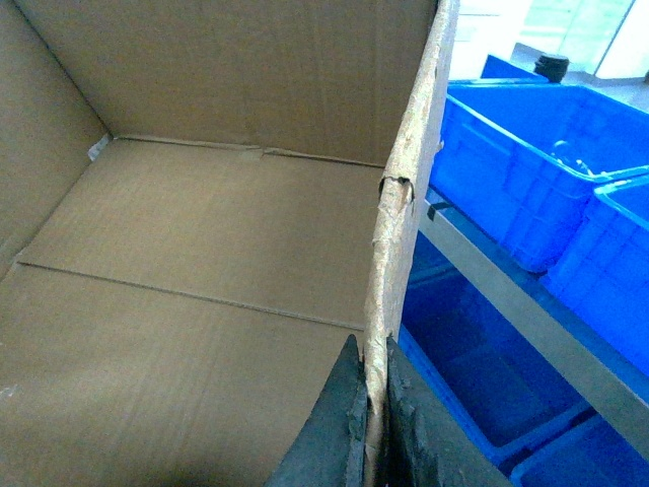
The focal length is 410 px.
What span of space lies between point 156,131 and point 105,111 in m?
0.046

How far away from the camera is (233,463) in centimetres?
23.4

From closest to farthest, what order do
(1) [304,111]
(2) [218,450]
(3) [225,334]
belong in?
1. (2) [218,450]
2. (3) [225,334]
3. (1) [304,111]

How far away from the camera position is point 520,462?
28.83 inches

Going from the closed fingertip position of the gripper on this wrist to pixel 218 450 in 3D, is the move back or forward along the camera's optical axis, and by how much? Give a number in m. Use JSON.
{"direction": "forward", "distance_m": 0.137}

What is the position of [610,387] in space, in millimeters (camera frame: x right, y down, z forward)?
(344, 166, 495)

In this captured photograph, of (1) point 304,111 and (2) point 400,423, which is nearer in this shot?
(2) point 400,423

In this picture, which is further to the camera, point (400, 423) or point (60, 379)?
point (60, 379)

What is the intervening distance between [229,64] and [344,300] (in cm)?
19.3

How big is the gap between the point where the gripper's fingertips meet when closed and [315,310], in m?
0.185

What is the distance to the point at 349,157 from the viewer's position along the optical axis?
1.188 ft

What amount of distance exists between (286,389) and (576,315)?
1.546 feet

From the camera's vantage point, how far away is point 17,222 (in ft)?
1.053

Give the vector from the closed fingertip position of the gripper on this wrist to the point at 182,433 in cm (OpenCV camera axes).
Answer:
(-9.8, 8.7, 14.3)

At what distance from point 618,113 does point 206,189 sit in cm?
82.7

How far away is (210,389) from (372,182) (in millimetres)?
207

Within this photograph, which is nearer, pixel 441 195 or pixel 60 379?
pixel 60 379

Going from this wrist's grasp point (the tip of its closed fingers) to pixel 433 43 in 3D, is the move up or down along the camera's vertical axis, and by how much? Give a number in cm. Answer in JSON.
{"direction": "up", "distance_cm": 9.6}

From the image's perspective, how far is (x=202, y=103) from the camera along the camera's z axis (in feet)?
1.121

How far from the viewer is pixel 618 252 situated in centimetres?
47.1

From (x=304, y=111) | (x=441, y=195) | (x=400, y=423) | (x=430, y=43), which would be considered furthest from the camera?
(x=441, y=195)

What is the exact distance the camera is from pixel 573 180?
506mm

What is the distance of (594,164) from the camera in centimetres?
83.7

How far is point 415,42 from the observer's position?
253 mm

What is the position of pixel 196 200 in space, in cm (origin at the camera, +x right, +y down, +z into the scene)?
(-11.5, -4.4, 35.1)

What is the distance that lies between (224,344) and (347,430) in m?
0.221

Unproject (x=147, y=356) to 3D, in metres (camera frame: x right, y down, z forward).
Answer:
(-0.122, 0.071, 0.272)
